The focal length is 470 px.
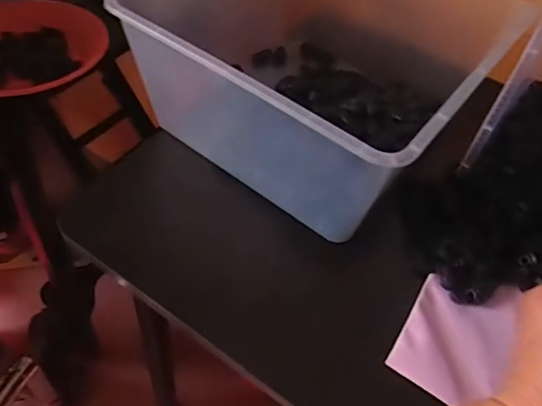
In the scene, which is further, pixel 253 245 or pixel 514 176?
pixel 253 245

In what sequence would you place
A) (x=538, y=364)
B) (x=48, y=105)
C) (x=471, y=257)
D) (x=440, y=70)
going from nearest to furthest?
(x=538, y=364) → (x=471, y=257) → (x=440, y=70) → (x=48, y=105)

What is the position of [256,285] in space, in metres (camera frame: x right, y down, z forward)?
(-0.018, 0.103, 0.594)

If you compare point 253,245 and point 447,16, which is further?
point 253,245

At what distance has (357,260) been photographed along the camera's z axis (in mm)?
533

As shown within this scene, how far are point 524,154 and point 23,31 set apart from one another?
58.8 centimetres

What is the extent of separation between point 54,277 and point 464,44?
28.57 inches

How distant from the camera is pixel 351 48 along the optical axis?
25.58 inches

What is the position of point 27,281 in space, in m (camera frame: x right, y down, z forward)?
(-0.617, 0.198, 1.195)

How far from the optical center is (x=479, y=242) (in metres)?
0.418

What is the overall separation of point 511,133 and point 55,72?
494 millimetres

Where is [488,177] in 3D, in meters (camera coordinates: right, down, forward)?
(0.205, -0.024, 0.449)

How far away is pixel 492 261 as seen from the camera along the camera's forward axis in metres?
0.418

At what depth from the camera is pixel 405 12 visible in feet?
1.854

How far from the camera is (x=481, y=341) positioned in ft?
1.265

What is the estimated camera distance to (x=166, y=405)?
92.7 cm

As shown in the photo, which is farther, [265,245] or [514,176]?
[265,245]

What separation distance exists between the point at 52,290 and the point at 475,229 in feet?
2.322

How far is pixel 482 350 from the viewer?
38.0 centimetres

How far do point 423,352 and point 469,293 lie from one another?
0.220 ft

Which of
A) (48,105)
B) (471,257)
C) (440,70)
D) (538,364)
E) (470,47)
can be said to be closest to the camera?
(538,364)

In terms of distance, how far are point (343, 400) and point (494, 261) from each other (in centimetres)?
23.8

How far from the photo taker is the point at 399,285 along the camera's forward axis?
1.647 ft
